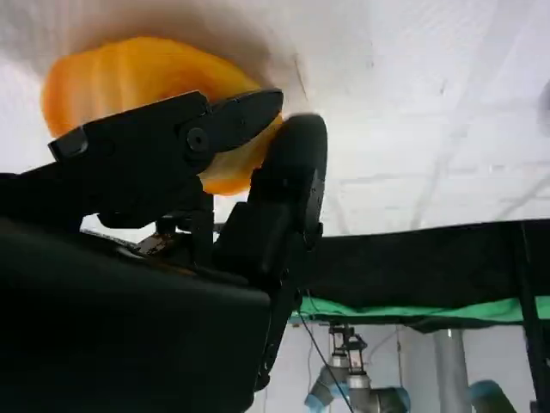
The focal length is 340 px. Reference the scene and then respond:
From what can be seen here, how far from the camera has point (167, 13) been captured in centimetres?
12.5

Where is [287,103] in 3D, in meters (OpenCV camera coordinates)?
(0.007, -0.056, 0.180)

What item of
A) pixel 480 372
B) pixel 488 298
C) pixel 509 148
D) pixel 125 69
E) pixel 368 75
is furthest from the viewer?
pixel 480 372

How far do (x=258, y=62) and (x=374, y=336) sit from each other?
177.7 cm

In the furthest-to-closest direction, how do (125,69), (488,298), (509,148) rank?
(488,298)
(509,148)
(125,69)

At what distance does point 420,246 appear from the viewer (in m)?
0.764

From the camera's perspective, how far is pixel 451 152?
23.3 centimetres

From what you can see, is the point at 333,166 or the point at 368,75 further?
the point at 333,166

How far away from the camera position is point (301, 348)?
5.602ft

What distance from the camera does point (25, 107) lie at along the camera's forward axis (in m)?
0.185

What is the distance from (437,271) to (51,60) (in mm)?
776

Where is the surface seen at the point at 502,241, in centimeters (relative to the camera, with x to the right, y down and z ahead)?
(48.2, 6.8, 70.8)

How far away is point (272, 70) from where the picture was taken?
15.4cm

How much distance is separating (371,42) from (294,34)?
32 mm

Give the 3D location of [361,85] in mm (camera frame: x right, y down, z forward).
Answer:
(42, -61, 164)

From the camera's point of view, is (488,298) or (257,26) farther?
(488,298)

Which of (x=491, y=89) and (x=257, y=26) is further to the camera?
(x=491, y=89)

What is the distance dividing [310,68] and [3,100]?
16.5 centimetres

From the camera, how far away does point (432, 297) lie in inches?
28.91

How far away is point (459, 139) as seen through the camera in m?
0.215

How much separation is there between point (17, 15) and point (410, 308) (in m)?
0.805

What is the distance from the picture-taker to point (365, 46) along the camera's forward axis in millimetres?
139

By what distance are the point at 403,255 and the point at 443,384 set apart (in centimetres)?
111.6
